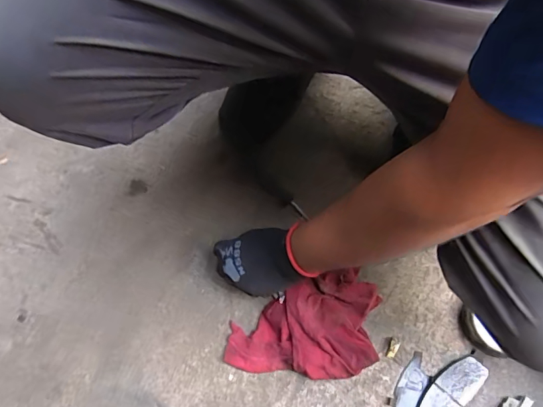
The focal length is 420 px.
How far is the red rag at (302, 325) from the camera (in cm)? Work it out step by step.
Edge pixels: (223, 352), (378, 353)
Real span ~ 20.9 cm
Span in the image = sqrt((378 - 223)**2 + (353 - 352)**2) = 155 px
Depth = focal length * real span / span in the image = 420 * 20.9 / 155 = 56.6 cm
